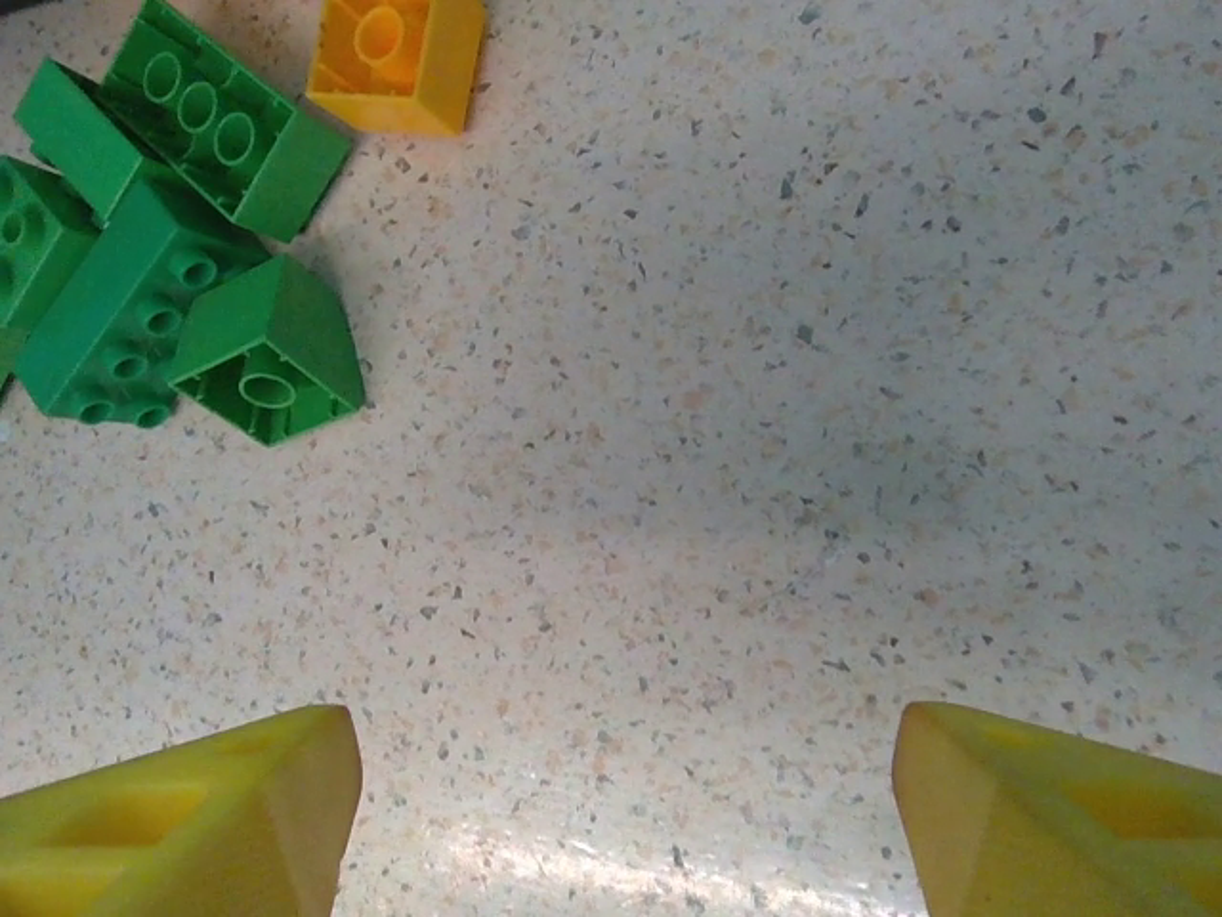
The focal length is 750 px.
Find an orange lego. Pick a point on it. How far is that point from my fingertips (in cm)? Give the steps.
Where the fingertips would meet: pixel (625, 744), depth: about 9.3 cm
Orange lego: pixel (392, 67), depth: about 17.1 cm
Forward = object depth - fingertip depth = 17.1 - 9.3 = 7.8 cm
Right of the fingertips: about -5.2 cm
Down from the fingertips: about -12.6 cm
Distance = sqrt(forward^2 + right^2 + down^2) = sqrt(7.8^2 + (-5.2)^2 + (-12.6)^2) = 15.7 cm
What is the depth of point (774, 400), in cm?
15.8
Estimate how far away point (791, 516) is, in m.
0.16
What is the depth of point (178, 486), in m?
0.21
